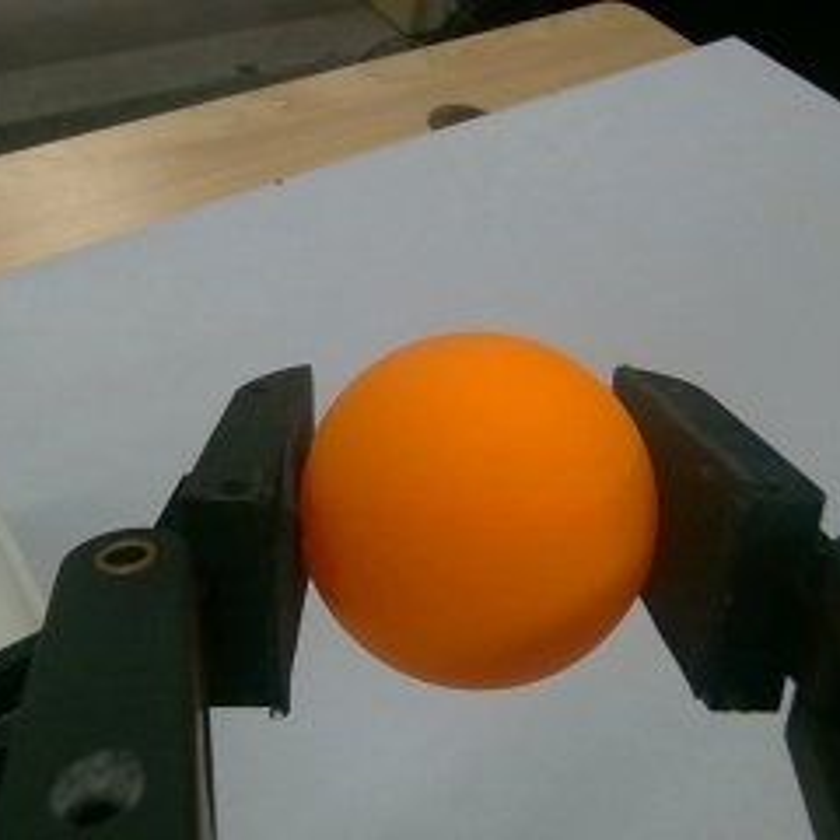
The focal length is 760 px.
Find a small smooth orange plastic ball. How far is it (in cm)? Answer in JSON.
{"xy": [481, 502], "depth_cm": 7.8}
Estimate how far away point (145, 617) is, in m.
0.06
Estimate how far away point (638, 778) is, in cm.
23.2
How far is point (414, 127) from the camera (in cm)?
45.9
